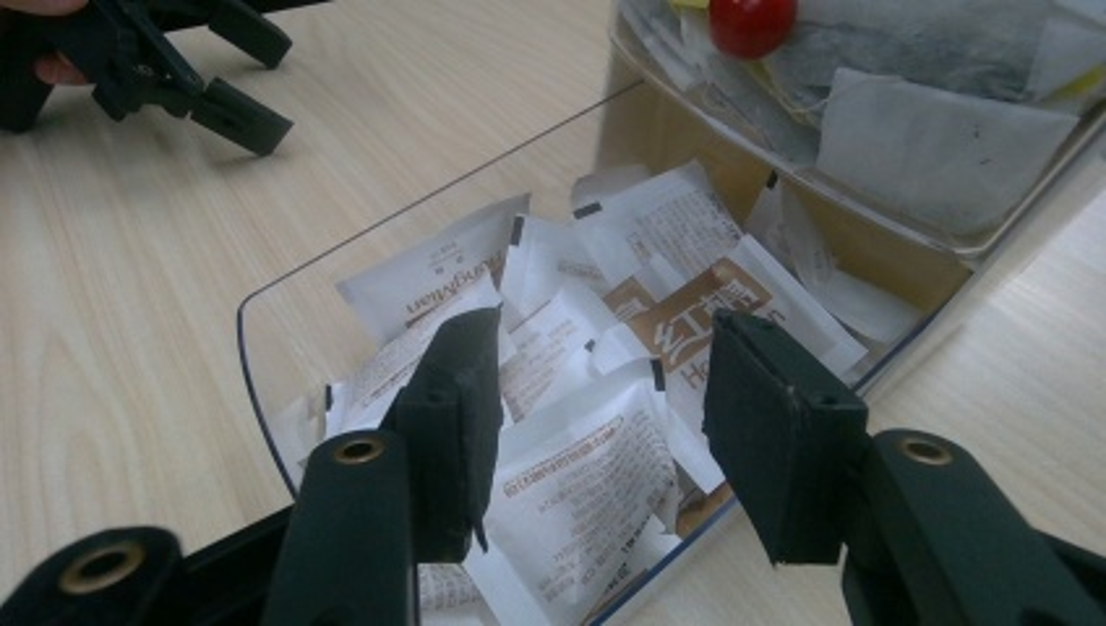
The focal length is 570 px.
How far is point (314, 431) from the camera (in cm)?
18.4
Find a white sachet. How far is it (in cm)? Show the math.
Location: (405, 285)
Opposite edges: (357, 315), (510, 234)
Span in the image = √((510 − 357)² + (315 − 234)²) = 173 px
True span ≈ 5.5 cm
Depth = focal length × true span / span in the image = 570 × 5.5 / 173 = 18.1 cm
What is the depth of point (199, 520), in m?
0.173
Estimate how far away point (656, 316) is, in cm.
15.9
